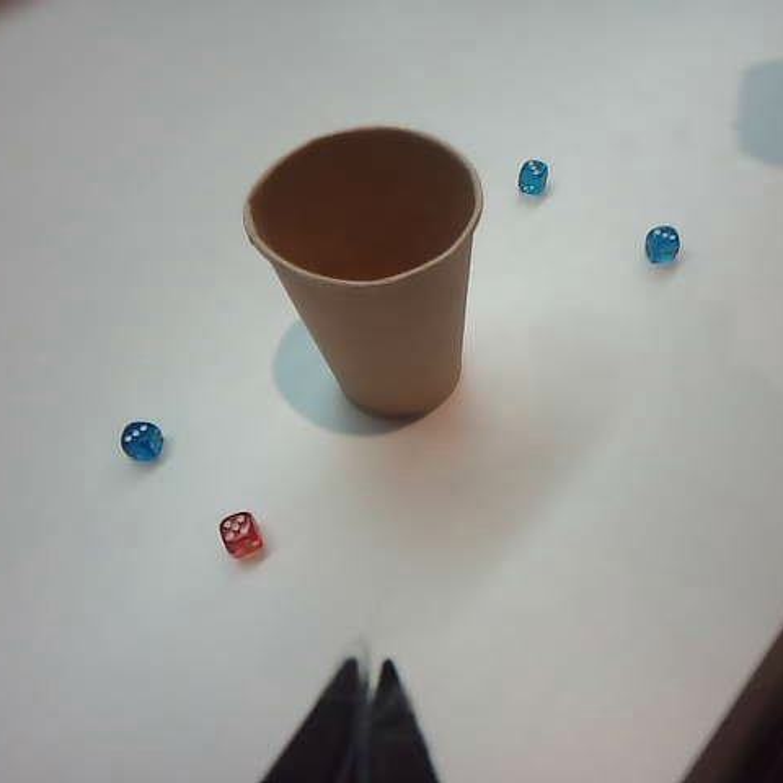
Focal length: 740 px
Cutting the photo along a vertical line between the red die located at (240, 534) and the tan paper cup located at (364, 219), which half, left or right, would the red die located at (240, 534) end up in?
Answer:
Left
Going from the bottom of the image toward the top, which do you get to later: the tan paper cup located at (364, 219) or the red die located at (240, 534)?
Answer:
The tan paper cup
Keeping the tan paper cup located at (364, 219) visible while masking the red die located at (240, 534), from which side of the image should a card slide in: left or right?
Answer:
Left
